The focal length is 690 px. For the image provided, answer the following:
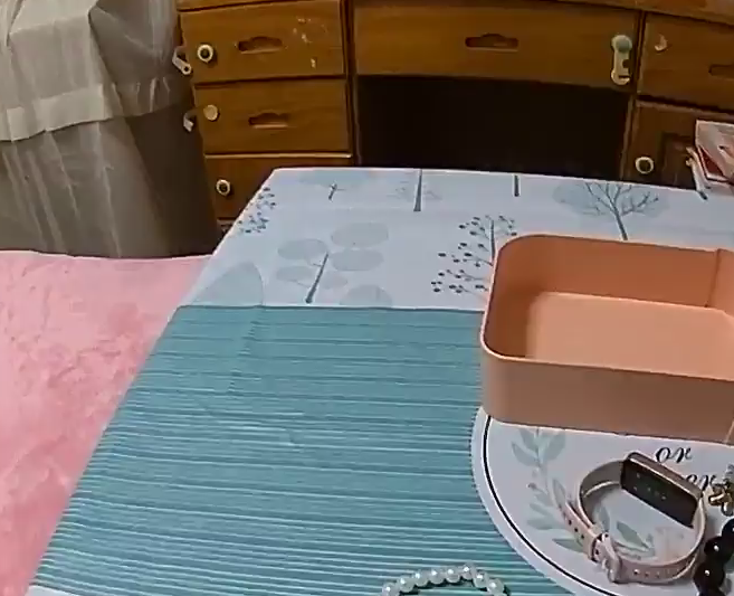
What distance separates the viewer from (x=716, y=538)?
27.5cm

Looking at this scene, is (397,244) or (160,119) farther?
(160,119)

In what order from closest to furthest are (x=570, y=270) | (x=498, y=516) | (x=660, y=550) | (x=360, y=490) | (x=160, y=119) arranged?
(x=660, y=550) < (x=498, y=516) < (x=360, y=490) < (x=570, y=270) < (x=160, y=119)

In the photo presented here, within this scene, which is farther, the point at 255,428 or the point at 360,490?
the point at 255,428

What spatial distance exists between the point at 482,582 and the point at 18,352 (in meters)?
0.598

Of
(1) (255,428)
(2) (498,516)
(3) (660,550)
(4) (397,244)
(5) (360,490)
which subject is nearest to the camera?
(3) (660,550)

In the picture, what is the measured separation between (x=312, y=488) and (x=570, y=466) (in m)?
0.135

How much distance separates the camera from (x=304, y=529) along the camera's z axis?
324 mm

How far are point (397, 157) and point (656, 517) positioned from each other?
4.106 ft

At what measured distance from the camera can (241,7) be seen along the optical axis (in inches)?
47.10

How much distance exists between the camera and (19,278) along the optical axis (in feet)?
2.650

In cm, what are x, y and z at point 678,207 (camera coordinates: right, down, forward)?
(26.5, -8.6, 55.0)

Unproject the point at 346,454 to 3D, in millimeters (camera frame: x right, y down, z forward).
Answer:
(-12, 83, 360)

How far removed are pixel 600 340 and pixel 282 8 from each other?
1001 mm

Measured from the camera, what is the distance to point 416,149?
61.28 inches

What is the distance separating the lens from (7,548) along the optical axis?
1.585 feet

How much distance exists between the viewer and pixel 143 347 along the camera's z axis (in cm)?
66.0

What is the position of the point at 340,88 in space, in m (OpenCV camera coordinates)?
(-0.060, -0.394, 1.254)

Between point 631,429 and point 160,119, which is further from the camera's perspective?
point 160,119

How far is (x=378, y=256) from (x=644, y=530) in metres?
0.289

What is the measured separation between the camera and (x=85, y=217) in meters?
1.428

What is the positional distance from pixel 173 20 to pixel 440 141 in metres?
0.659

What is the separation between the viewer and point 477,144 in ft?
5.045
